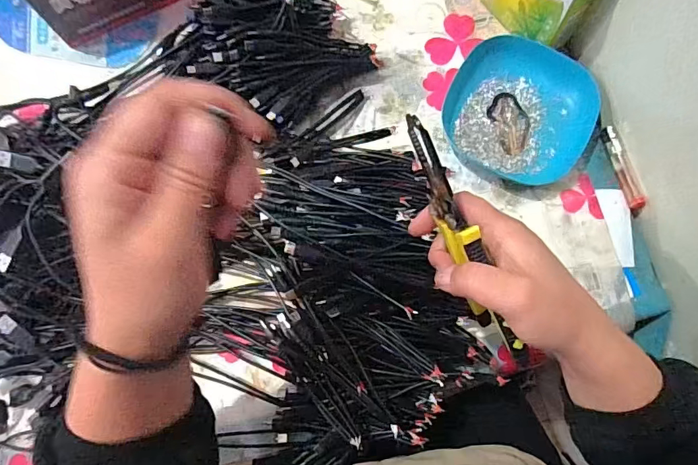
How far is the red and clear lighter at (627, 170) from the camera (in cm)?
44.9
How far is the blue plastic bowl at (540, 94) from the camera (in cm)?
44.8
